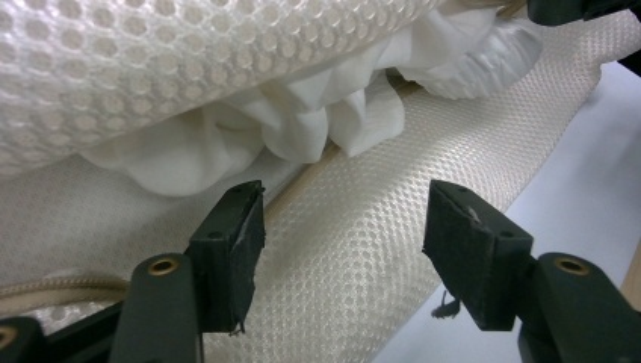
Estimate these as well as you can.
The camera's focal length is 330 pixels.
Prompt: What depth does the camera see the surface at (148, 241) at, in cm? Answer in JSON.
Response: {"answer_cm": 11.3}

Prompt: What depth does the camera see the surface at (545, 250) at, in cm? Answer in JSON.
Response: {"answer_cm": 16.3}

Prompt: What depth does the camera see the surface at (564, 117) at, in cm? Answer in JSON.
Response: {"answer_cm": 19.1}

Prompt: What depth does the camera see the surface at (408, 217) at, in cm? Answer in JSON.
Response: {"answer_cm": 13.3}

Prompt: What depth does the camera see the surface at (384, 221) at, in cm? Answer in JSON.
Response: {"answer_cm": 13.6}

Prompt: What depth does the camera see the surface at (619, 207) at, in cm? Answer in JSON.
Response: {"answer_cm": 19.2}

